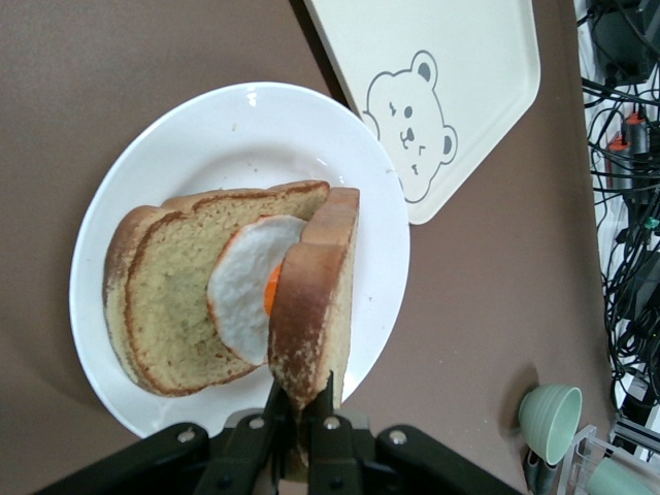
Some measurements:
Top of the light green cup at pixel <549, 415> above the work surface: 54 millimeters
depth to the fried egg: 222 millimeters
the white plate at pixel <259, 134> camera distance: 231 millimeters
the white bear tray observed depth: 353 millimeters
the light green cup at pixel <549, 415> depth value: 561 millimeters
